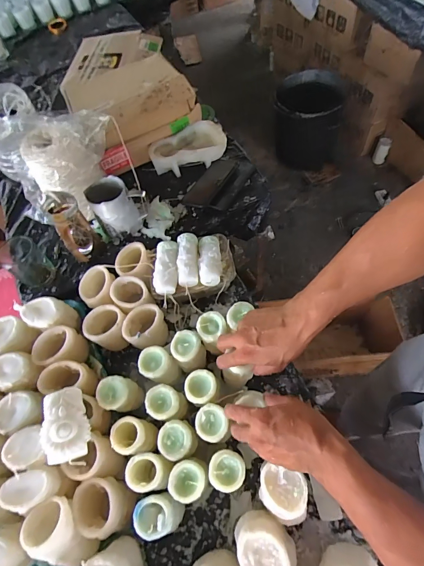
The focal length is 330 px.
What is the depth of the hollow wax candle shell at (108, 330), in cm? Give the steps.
Opposite edges: (81, 328), (121, 328)
Actual span ≈ 7.7 cm
Span in pixels = 121 − 81 = 40 px
Depth = focal length × actual span / span in pixels = 330 × 7.7 / 40 = 63.5 cm
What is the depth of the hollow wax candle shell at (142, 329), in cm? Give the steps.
Opposite edges: (121, 328), (168, 328)
Actual span ≈ 8.7 cm
Span in pixels = 168 − 121 = 47 px
Depth = focal length × actual span / span in pixels = 330 × 8.7 / 47 = 61.1 cm
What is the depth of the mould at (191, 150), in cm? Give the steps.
Opposite edges: (154, 168), (225, 133)
Actual span ≈ 19.2 cm
Span in pixels = √((225 − 154)² + (168 − 133)²) = 79 px
Depth = focal length × actual span / span in pixels = 330 × 19.2 / 79 = 80.2 cm
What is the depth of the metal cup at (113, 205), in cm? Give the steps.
Opposite edges: (102, 178), (133, 234)
Actual span ≈ 13.6 cm
Span in pixels = √((133 − 102)² + (234 − 178)²) = 64 px
Depth = focal length × actual span / span in pixels = 330 × 13.6 / 64 = 70.1 cm
